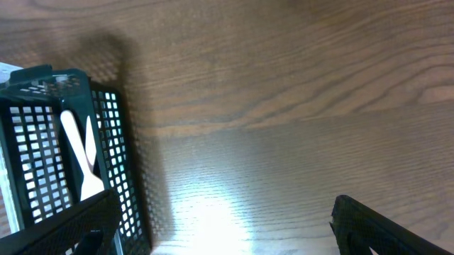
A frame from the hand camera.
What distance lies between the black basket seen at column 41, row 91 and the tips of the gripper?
Something like 32.5 cm.
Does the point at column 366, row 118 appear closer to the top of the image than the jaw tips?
Yes.
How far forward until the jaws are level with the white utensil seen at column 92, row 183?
The white utensil seen at column 92, row 183: 19.7 cm.
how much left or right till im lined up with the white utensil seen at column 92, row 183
Just about 19.6 cm left.
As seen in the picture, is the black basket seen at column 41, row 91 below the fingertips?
No.
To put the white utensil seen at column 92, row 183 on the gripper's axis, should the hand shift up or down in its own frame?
Go down.
